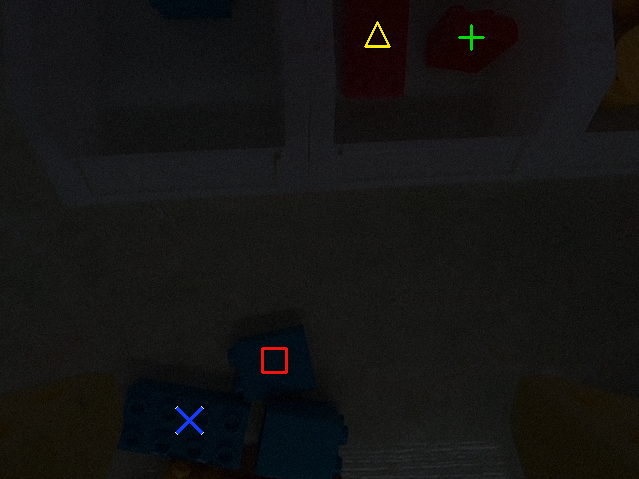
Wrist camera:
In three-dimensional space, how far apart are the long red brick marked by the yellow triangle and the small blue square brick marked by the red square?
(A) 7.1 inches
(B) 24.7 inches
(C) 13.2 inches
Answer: A
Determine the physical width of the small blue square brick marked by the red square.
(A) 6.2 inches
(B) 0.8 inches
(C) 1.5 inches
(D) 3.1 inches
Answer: C
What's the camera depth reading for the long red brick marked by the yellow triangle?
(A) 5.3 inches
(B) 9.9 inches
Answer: B
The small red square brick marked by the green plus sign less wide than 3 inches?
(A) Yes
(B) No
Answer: A
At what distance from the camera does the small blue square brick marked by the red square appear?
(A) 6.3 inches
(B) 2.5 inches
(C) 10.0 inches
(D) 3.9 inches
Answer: C
